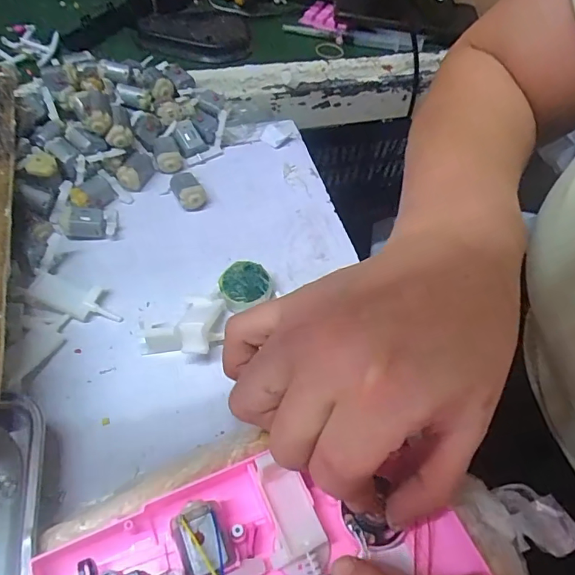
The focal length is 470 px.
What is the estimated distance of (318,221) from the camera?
1.176ft

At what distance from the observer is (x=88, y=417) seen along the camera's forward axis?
0.256 meters

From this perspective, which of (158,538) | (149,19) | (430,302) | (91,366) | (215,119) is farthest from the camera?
(149,19)

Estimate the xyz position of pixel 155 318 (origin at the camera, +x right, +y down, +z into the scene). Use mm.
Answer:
(-83, 20, 297)

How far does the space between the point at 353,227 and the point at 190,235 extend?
83.8 cm

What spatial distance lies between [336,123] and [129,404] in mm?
349

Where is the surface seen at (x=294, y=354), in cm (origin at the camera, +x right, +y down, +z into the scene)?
(0.3, 2.5, 17.6)

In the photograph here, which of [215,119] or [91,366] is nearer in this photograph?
[91,366]

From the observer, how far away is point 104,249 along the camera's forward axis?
1.071ft

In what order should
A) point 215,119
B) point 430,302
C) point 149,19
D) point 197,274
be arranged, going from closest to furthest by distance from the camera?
point 430,302, point 197,274, point 215,119, point 149,19

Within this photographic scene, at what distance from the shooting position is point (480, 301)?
168mm

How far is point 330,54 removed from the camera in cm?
50.1

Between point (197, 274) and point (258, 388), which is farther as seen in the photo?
point (197, 274)

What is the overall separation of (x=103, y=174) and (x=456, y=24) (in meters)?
0.442

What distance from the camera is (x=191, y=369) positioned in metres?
0.278

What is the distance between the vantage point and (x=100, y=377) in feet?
0.889

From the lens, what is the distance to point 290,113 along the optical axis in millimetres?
455

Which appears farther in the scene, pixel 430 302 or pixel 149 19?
pixel 149 19

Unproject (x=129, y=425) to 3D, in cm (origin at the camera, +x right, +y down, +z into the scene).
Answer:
(-8.6, 7.5, 25.7)

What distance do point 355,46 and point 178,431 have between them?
450 mm

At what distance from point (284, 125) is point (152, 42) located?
0.168m

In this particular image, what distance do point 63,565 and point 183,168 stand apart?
28.3 centimetres

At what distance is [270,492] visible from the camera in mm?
205
